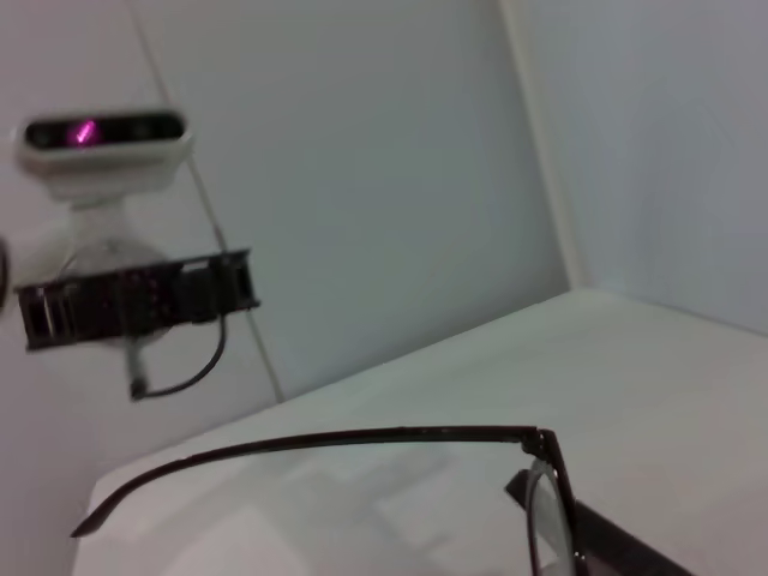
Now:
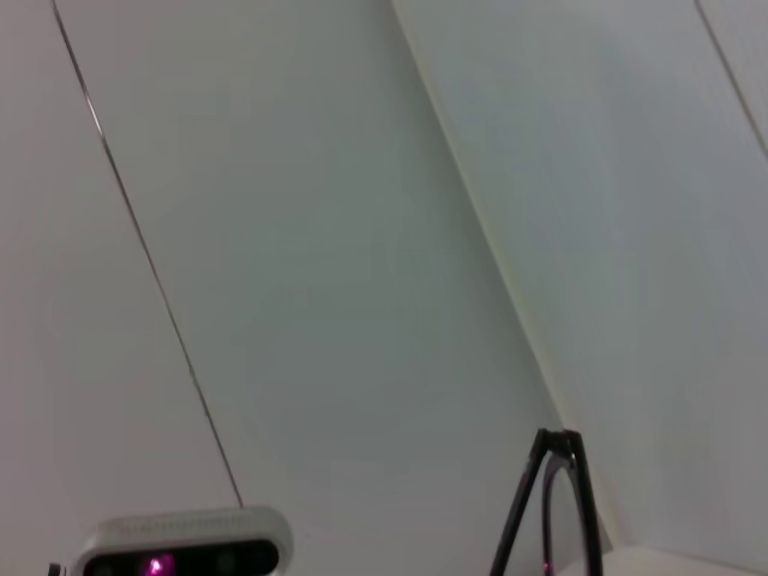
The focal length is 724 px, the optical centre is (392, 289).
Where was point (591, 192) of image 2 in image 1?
out of view
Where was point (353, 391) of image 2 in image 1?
[321, 114]
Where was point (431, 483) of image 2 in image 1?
[394, 213]
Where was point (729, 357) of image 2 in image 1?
[713, 100]
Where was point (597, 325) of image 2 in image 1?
[584, 61]
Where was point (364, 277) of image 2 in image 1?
out of view
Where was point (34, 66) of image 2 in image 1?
out of view
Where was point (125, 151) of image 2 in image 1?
out of view
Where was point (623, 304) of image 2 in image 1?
[616, 38]
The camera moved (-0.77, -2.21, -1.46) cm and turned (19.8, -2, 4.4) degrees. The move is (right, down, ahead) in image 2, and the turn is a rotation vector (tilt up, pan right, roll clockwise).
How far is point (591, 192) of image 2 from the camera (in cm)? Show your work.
In image 1: out of view, so can't triangulate
Depth by eye ≈ 73.0 cm
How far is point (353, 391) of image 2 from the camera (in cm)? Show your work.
In image 1: (321, 114)
Lens distortion: small
Corrected for the turn = (321, 114) rotated by (-19.8, 2, -4.4) degrees = (345, 373)
Shift in y = 373 - 391 = -18 px
Pixels from centre = 373 - 289 = 84 px
Depth = (focal length · move down - pixels from centre · move ahead) / shift = (724 · (-2.21) - 84 · (-1.46)) / (-18) = (-1600.04 - (-122.64)) / (-18) = -1477.4 / (-18) = 82.1 cm
